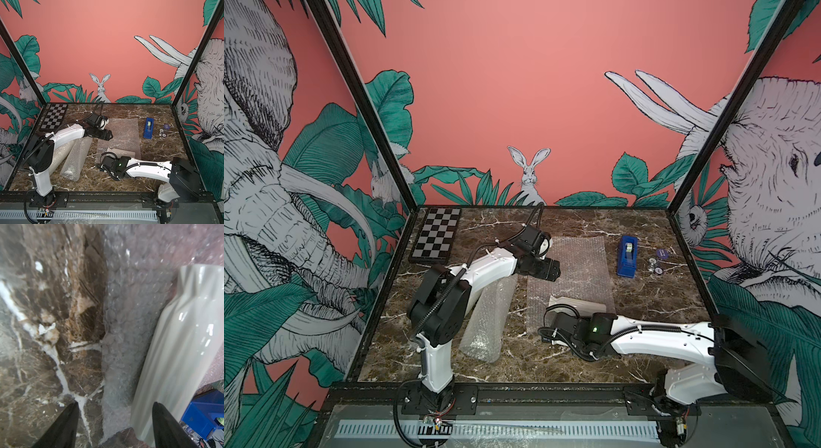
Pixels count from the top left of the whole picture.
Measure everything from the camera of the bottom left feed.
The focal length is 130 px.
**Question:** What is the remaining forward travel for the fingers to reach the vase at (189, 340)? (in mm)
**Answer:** 35 mm

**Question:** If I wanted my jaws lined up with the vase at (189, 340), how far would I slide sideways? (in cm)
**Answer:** 6.4 cm to the right

